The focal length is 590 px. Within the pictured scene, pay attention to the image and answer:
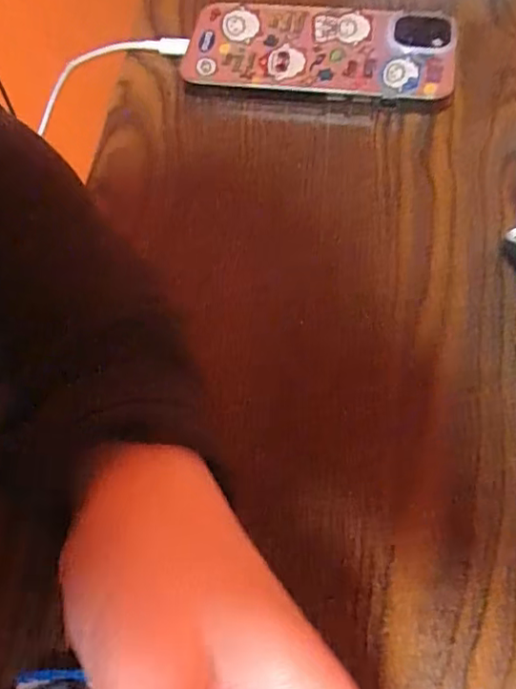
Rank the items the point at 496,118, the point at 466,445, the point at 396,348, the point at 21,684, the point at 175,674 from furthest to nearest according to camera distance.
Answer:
the point at 496,118, the point at 396,348, the point at 466,445, the point at 21,684, the point at 175,674

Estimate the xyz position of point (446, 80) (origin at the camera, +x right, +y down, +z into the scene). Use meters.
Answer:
(0.094, -0.130, 0.308)

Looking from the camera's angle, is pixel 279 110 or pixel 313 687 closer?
pixel 313 687

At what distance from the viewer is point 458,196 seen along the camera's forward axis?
0.284 meters

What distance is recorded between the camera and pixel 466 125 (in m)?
0.303

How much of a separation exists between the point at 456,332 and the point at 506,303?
2.6cm

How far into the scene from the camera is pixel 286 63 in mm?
312

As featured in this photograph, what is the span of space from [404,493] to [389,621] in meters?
0.045

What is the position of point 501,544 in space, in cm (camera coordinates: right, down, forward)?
(8.5, 7.0, 20.5)

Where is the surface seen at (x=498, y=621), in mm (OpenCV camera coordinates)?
(80, 92, 193)

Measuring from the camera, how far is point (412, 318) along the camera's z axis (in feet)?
0.844

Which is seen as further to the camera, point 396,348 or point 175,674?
point 396,348

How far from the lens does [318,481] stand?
0.222 metres

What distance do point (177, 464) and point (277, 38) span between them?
256 millimetres

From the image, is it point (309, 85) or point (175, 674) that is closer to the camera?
point (175, 674)

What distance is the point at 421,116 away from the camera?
0.303m

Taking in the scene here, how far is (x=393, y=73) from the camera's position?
309 mm

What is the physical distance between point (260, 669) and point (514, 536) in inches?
5.00

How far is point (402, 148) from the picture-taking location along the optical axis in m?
0.297

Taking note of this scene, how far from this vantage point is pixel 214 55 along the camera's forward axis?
314mm

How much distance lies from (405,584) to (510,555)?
0.125 ft

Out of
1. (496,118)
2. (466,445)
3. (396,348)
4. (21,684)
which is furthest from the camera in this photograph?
(496,118)

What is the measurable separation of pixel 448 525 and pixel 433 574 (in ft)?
0.060
